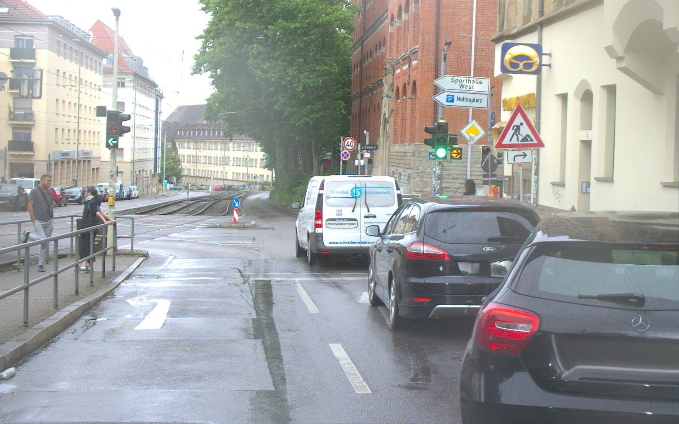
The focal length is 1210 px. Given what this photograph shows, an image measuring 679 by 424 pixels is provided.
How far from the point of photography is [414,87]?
59.7 m

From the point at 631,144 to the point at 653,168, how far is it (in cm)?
132

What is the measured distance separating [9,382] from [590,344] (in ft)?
18.3

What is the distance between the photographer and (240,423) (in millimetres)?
8082

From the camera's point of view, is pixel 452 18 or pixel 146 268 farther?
pixel 452 18

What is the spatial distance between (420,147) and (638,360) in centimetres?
5011

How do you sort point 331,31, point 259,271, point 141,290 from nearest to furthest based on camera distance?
1. point 141,290
2. point 259,271
3. point 331,31

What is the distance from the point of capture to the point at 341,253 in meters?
23.2

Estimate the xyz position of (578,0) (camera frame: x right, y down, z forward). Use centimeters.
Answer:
(509, -434, 2555)

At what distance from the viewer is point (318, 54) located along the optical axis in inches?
3069

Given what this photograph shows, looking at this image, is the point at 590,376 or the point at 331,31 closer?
the point at 590,376

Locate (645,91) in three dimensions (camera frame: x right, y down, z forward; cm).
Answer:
(527, -197, 2069)

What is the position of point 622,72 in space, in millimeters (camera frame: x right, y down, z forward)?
(5210, -2452, 22151)

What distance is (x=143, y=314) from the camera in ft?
49.5

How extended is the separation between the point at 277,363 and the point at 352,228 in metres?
12.7

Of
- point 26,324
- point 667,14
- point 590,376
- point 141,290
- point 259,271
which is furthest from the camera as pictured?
point 259,271

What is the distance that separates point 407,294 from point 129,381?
11.5 ft

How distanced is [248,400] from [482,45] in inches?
1793

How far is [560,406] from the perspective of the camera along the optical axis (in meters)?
5.61

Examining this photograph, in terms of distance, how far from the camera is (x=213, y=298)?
17.4m

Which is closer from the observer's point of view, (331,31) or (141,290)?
(141,290)

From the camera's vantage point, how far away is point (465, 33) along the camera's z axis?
53035 mm

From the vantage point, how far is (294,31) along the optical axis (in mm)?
75864
